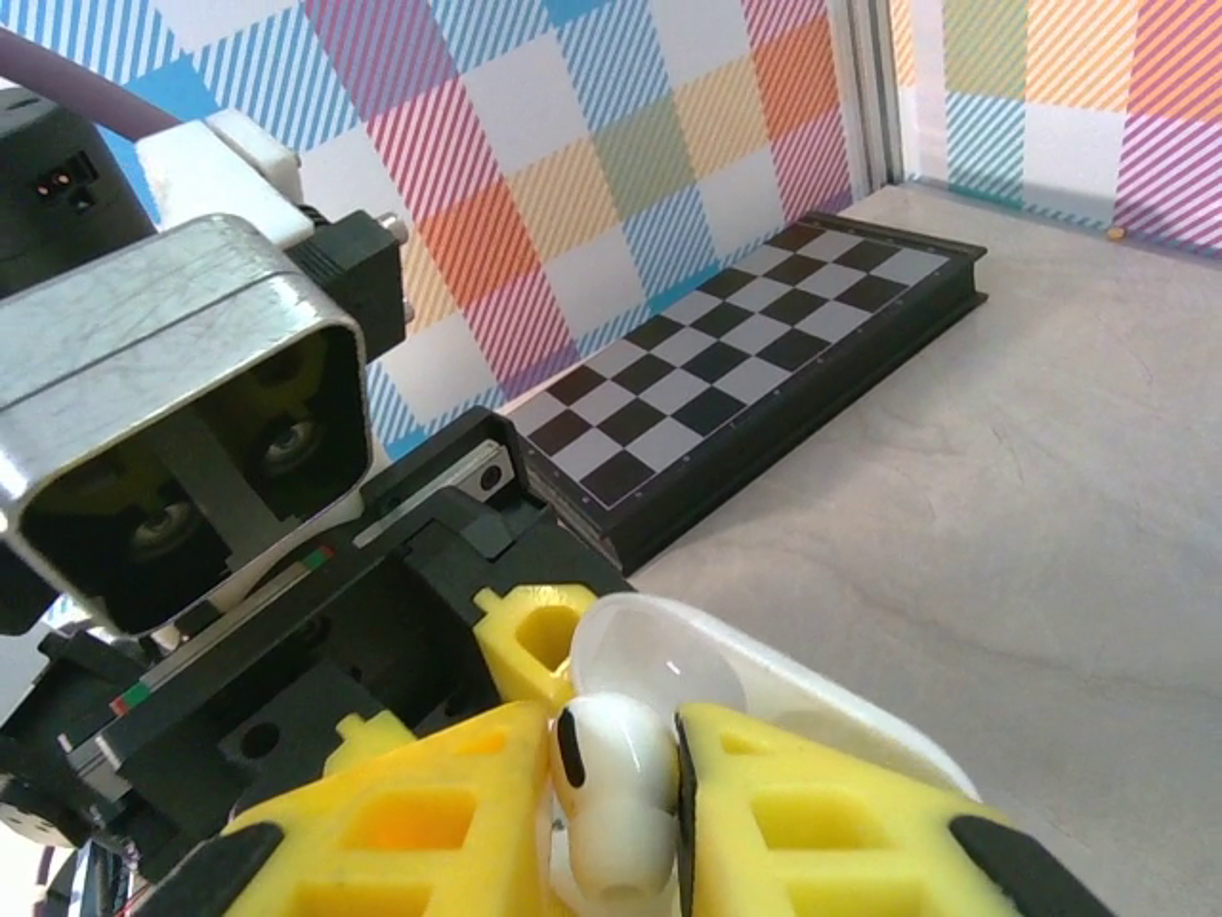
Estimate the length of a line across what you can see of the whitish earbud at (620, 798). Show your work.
Physical span ≈ 1.3 cm
Edges: (560, 798), (676, 798)
Span in pixels = 676 − 560 = 116 px
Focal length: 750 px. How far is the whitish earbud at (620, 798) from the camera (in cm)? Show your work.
Distance = focal length × physical span / span in pixels = 750 × 1.3 / 116 = 8.4 cm
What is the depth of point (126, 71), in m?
0.513
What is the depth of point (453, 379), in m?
0.724
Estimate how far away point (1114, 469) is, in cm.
41.8
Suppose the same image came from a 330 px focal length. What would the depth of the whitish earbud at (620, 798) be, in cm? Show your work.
Distance = focal length × physical span / span in pixels = 330 × 1.3 / 116 = 3.7 cm
